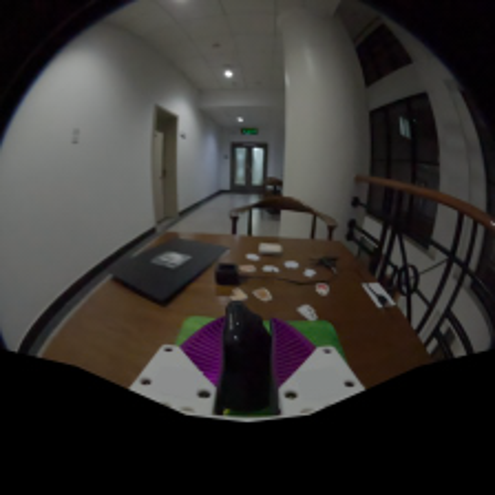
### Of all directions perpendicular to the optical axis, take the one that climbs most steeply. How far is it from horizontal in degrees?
67

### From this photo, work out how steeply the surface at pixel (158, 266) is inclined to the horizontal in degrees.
1

